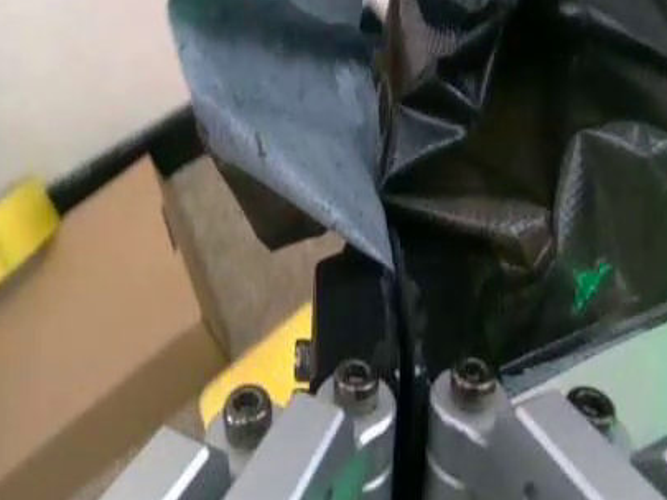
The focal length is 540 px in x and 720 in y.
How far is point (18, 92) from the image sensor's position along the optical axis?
499 millimetres

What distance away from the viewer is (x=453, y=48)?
122 millimetres

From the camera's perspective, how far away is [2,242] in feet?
1.51

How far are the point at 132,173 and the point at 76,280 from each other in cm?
9.8

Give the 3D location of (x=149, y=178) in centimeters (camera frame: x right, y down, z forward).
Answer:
(-17.6, -5.2, 51.0)

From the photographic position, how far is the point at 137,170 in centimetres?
52.0

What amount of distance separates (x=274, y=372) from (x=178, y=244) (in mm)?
130

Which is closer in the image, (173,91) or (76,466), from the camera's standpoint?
(76,466)

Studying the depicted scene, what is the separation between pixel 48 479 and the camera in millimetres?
406

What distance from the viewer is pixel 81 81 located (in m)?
0.51

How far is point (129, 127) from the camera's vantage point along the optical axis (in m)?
0.55

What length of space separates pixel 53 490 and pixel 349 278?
39.6 cm

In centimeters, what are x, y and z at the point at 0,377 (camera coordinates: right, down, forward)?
(-26.9, 7.7, 43.1)

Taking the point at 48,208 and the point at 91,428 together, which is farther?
the point at 48,208

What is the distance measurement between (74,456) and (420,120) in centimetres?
38.6

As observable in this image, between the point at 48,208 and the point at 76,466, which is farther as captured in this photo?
the point at 48,208

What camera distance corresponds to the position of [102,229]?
0.49m

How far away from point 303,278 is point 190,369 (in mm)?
116

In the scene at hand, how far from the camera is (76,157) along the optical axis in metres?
0.55

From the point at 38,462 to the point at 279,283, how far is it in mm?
215

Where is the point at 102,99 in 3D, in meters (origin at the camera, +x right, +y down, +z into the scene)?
(-0.228, -0.112, 0.526)
